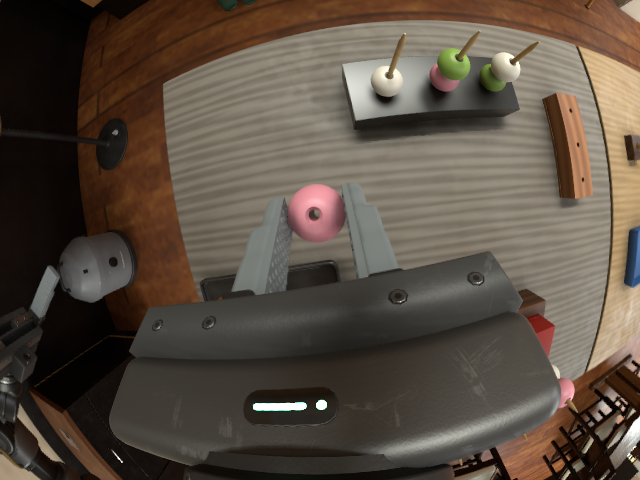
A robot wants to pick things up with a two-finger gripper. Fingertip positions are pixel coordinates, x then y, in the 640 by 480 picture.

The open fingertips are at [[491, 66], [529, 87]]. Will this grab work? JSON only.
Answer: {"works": false, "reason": "misses"}

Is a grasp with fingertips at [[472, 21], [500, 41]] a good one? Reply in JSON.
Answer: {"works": false, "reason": "misses"}

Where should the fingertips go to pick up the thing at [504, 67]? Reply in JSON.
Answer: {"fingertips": [[506, 47], [531, 69]]}

